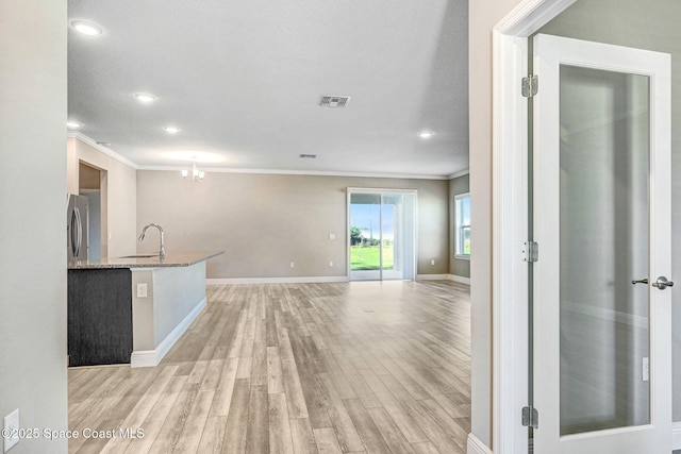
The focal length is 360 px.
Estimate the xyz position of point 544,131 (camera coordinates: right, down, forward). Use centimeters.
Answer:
(92, -43, 162)

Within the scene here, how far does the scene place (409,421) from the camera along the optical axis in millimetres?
2184

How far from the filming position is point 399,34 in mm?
2734

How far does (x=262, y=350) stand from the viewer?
11.6ft

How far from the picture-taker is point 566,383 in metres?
1.68

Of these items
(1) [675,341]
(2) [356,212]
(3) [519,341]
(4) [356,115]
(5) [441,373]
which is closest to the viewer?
(3) [519,341]

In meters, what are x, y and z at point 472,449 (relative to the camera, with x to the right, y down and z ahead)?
(0.65, 1.09, 1.77)

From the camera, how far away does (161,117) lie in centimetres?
466

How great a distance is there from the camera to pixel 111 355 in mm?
3174

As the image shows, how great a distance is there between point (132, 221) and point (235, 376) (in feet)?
20.4

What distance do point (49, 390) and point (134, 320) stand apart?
5.98ft

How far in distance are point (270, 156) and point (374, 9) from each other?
16.0 ft

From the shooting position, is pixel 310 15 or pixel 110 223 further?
pixel 110 223

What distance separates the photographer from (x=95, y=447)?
1929 mm

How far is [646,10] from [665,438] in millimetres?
2211

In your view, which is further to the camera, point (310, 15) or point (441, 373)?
point (441, 373)

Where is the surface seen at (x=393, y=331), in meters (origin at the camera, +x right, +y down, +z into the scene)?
(0.63, 1.24, 4.27)

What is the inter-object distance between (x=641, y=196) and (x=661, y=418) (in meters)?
1.12

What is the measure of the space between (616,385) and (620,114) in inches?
53.3

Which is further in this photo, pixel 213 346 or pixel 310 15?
pixel 213 346

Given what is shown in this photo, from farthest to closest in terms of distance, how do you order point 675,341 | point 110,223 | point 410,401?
point 110,223, point 410,401, point 675,341

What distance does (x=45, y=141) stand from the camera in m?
1.47

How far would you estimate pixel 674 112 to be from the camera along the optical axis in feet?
6.40
